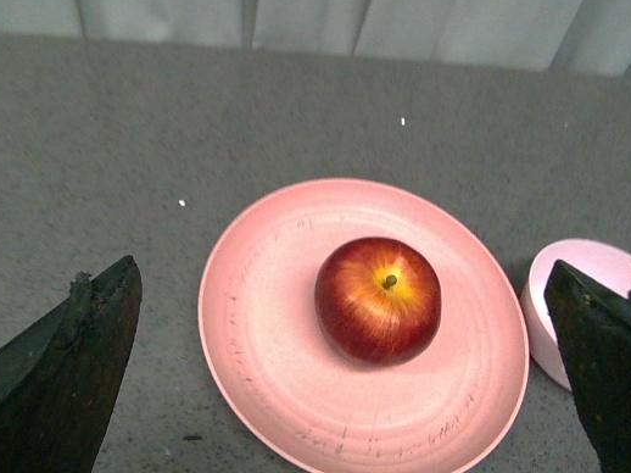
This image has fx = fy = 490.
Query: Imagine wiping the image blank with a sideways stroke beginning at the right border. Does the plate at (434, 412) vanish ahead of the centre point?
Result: yes
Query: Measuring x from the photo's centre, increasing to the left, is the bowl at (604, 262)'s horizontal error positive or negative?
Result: negative
